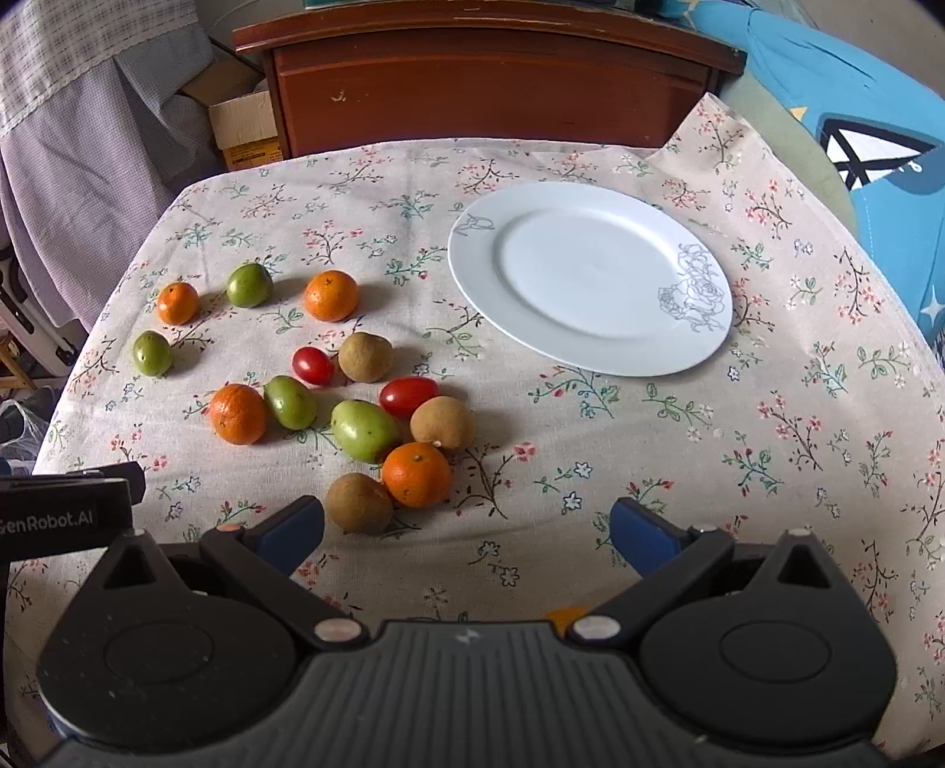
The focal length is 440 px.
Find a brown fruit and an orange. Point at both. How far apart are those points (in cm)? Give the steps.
Brown fruit: at (444, 422), depth ≈ 20.0 cm
Orange: at (414, 473), depth ≈ 18.3 cm
Gap across the image ≈ 2.4 cm
Depth gap = 20.0 - 18.3 = 1.7 cm
Distance = √(gap across the image² + depth gap²) = √(2.4² + 1.7²) = 2.9 cm
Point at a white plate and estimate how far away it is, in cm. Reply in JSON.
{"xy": [592, 278], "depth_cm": 28.6}
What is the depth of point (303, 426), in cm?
21.5
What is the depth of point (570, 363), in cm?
23.1
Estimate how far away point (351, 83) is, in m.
0.330
